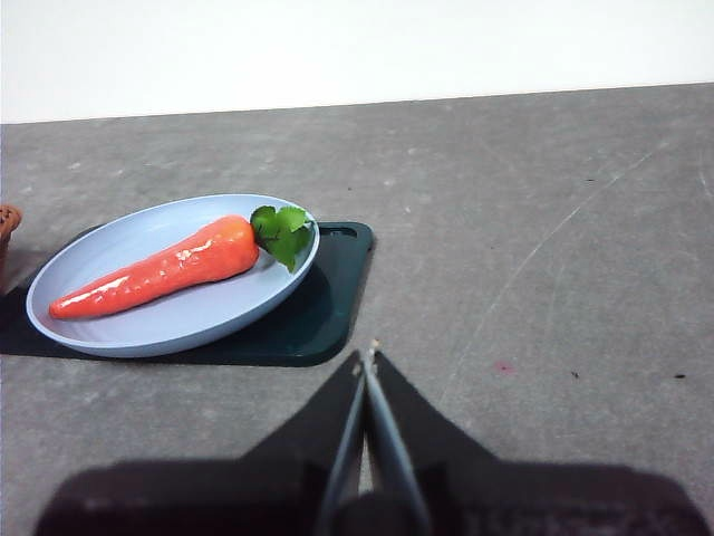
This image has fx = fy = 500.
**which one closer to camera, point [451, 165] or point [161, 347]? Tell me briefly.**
Closer: point [161, 347]

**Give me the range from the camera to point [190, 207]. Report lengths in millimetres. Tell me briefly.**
Maybe 431 mm.

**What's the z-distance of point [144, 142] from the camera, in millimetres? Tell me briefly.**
Around 678 mm.

